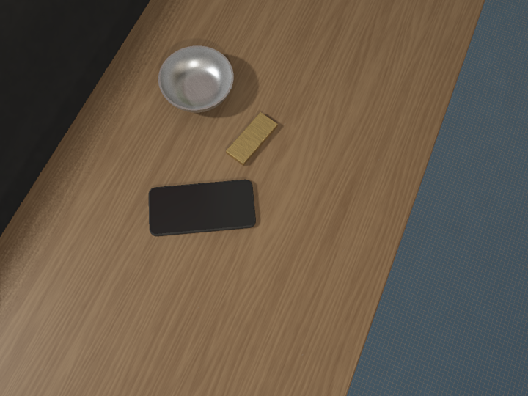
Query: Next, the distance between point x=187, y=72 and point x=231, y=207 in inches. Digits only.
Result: 9.5
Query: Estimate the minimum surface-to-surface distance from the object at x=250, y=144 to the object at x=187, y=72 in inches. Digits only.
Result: 2.1
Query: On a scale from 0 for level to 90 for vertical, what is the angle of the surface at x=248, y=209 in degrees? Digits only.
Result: 0
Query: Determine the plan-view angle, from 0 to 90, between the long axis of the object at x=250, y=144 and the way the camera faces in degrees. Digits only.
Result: 37
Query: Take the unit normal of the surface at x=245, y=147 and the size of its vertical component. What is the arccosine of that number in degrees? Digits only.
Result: 0
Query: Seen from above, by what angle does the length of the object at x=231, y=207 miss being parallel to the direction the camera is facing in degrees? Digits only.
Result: 83
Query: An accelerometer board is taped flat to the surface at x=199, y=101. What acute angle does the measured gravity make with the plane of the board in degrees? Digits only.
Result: 89
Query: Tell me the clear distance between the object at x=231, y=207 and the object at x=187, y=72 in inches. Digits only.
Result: 4.3
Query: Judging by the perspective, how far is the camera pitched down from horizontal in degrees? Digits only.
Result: 70
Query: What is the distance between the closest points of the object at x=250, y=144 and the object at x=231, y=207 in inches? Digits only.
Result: 0.9
